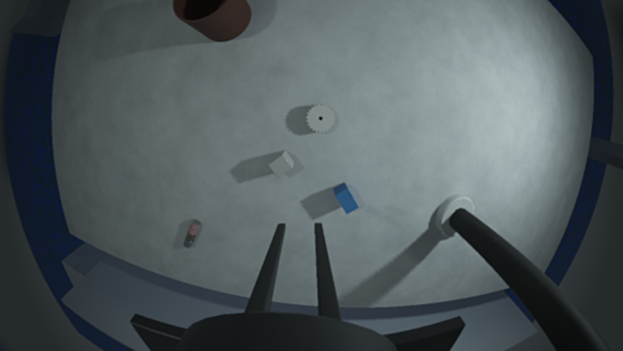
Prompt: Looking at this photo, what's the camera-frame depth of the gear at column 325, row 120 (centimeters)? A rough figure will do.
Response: 32 centimeters

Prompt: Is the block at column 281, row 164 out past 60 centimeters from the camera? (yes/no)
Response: no

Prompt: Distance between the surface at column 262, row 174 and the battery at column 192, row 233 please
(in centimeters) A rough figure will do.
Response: 18 centimeters

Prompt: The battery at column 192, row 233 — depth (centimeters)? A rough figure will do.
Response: 38 centimeters

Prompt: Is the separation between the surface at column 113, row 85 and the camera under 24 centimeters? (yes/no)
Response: no

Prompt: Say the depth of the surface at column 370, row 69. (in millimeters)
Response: 320 millimeters

